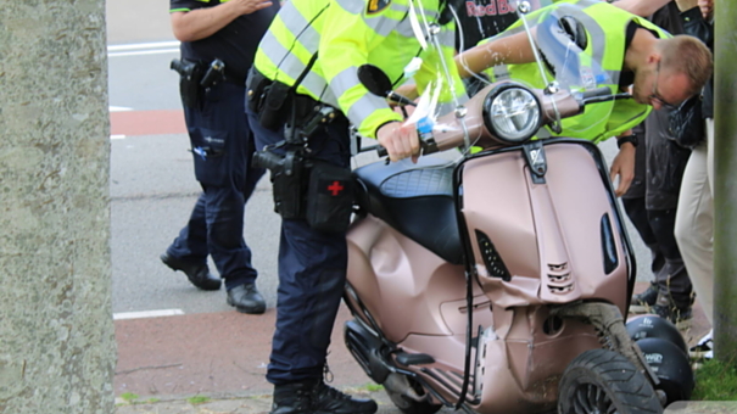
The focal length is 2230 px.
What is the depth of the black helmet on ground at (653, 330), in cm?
800.8
